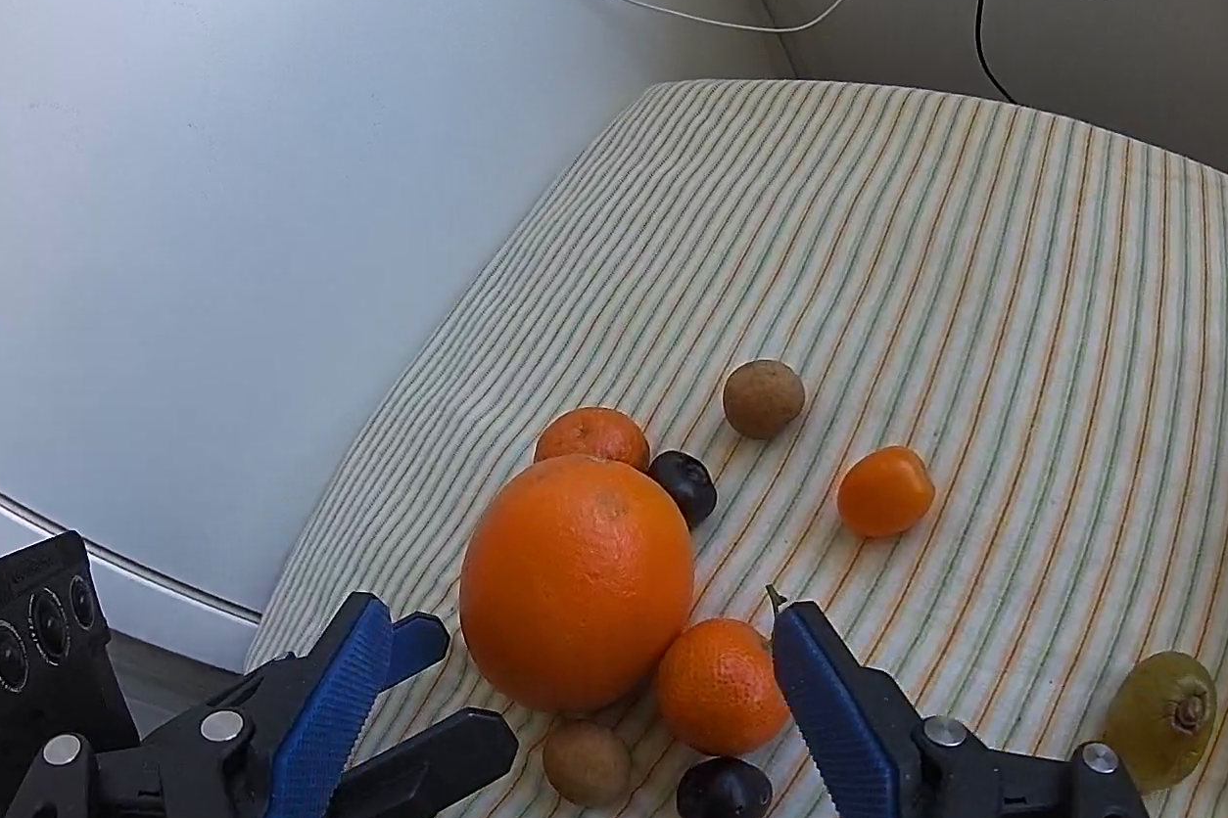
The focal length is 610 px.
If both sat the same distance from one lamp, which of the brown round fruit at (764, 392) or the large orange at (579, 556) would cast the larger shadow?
the large orange
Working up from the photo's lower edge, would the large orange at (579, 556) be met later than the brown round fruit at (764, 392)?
no
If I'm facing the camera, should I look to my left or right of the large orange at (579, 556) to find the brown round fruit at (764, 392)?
left
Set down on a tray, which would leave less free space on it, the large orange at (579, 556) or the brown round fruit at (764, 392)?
the large orange
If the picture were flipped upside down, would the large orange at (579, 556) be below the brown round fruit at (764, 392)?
no
